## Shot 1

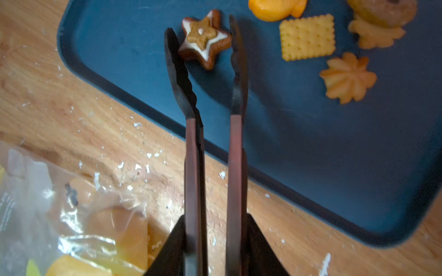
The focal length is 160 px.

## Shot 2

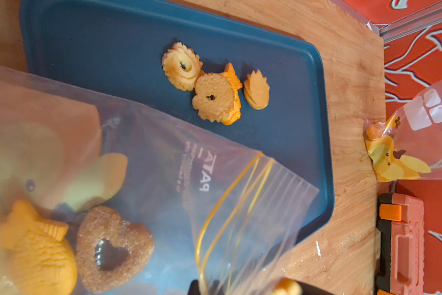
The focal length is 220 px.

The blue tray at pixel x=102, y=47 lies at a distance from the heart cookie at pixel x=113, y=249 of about 5.7 inches.
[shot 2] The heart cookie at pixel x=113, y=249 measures 1.9 inches across.
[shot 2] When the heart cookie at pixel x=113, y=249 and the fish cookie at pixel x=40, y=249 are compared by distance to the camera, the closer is the fish cookie.
